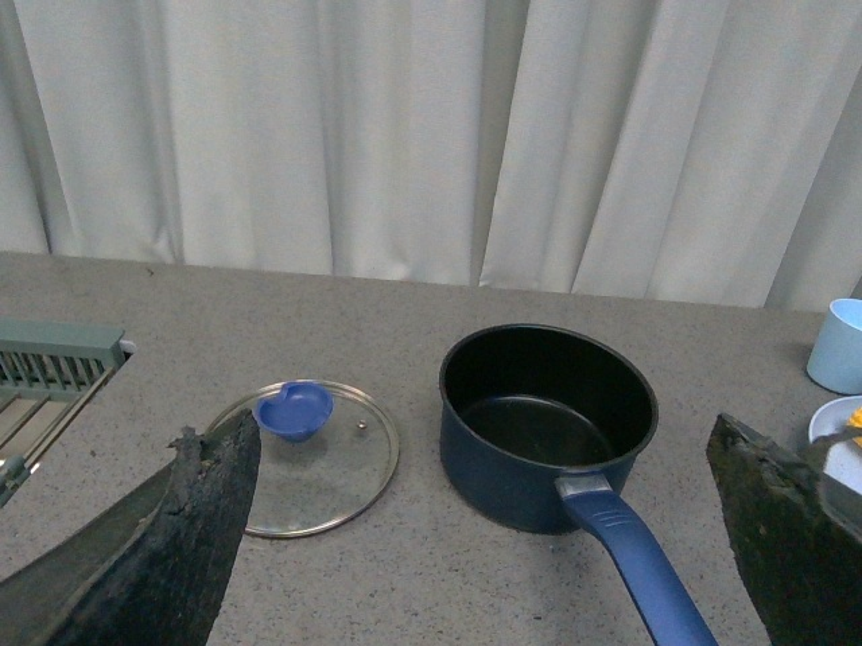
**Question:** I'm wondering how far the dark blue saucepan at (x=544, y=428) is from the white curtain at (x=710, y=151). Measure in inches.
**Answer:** 15.3 inches.

